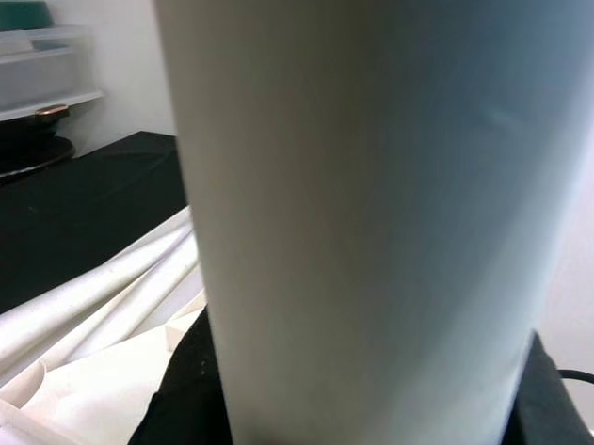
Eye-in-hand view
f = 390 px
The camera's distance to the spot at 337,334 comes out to 5.5 centimetres.
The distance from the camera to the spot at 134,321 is 37.8 centimetres.
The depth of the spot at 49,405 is 31.1 centimetres.
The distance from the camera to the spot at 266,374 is 6.1 centimetres.
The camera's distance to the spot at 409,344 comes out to 5.5 centimetres.
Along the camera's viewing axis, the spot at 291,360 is 5.8 centimetres out.
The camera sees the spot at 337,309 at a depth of 5.4 centimetres.
